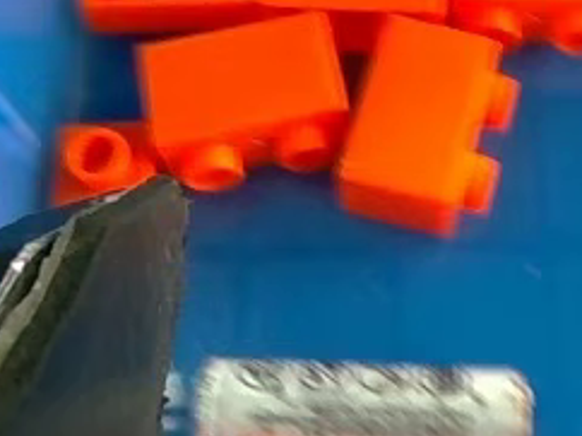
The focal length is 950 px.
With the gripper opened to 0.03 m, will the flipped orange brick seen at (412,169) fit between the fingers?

yes

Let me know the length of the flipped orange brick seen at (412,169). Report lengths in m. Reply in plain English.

Approximately 0.033 m.

